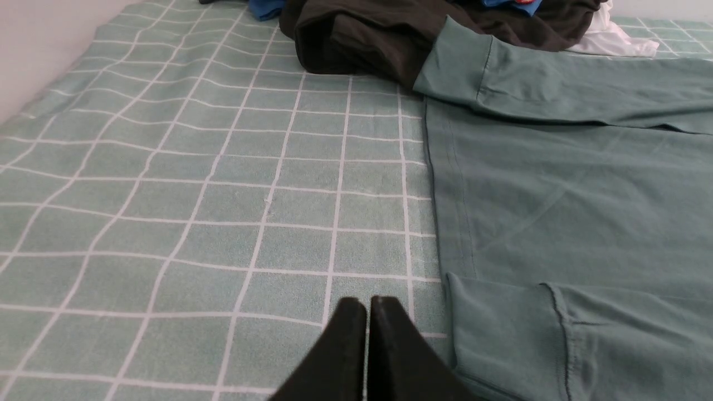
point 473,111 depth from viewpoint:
18.2 inches.
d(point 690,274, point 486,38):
11.1 inches.
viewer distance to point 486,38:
19.2 inches.
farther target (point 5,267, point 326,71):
Point 326,71.
